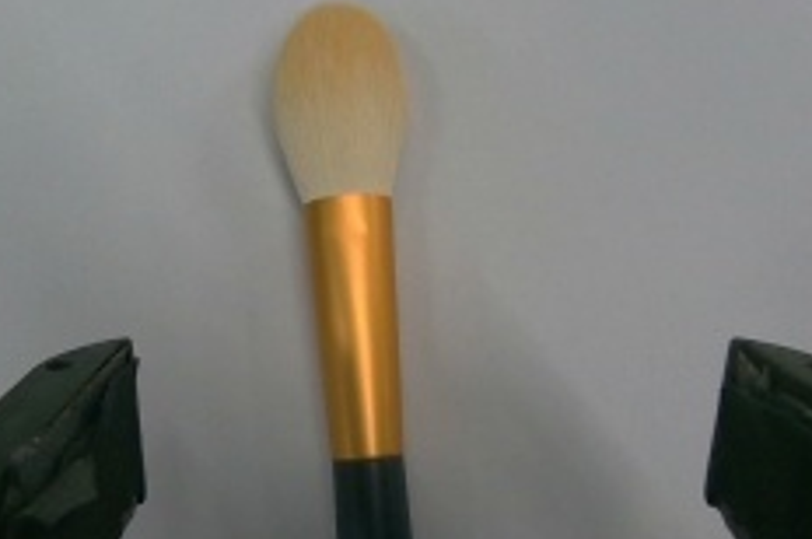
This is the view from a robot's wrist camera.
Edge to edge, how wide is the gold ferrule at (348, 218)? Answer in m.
0.013 m.

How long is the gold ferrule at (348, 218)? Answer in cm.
4.5 cm.

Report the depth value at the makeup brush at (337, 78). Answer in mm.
134 mm.

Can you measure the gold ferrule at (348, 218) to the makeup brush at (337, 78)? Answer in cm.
2.5 cm.

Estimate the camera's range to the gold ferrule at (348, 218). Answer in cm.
13.1 cm.

